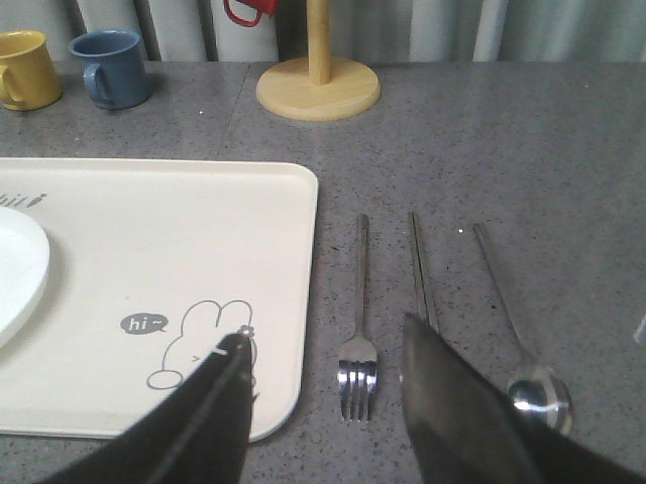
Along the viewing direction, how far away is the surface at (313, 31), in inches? 22.1
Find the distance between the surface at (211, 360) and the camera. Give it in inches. 3.9
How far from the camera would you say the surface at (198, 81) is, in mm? 628
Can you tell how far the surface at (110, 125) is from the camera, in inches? 21.7
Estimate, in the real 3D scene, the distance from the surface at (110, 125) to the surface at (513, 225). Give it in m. 0.428
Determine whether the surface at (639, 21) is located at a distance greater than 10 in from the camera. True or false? true
